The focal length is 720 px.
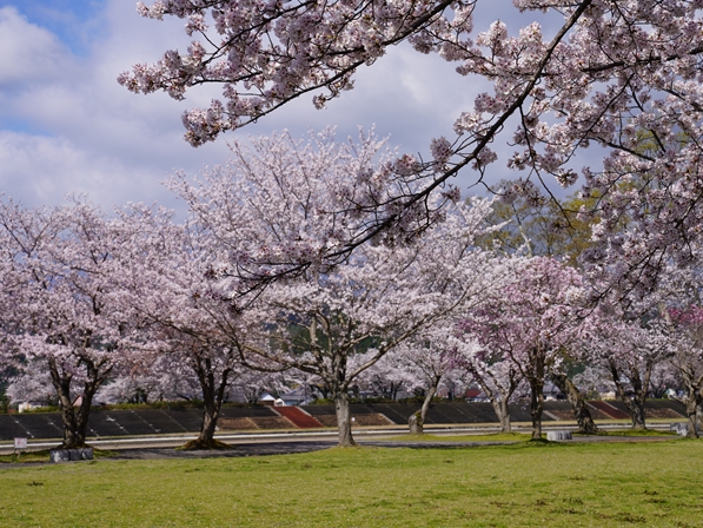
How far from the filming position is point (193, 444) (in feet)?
92.1

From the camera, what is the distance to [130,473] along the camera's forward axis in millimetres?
16818

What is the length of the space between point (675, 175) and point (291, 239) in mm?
5064

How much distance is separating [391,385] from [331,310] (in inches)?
1651

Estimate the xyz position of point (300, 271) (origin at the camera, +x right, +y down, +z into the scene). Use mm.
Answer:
(-461, 70, 6556)

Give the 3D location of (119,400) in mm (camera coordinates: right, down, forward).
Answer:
(-20715, 12148, 64465)

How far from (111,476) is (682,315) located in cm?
2965

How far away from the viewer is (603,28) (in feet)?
27.2

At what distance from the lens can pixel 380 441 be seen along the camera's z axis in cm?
3029

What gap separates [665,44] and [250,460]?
1520 cm

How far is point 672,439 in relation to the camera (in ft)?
94.6

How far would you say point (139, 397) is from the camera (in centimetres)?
6103

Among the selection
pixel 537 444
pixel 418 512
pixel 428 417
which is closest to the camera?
pixel 418 512

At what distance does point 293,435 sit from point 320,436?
90.0 inches

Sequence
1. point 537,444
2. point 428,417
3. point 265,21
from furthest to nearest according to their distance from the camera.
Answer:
point 428,417
point 537,444
point 265,21

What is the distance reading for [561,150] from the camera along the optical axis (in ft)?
30.3

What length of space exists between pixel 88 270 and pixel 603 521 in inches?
921

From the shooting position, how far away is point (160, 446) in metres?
31.1

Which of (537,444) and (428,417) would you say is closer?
(537,444)

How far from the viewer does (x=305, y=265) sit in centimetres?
654

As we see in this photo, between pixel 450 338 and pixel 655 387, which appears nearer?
pixel 450 338

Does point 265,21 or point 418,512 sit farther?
point 418,512

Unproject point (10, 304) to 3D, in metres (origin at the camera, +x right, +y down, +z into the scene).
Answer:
(-12.64, 1.50, 26.78)
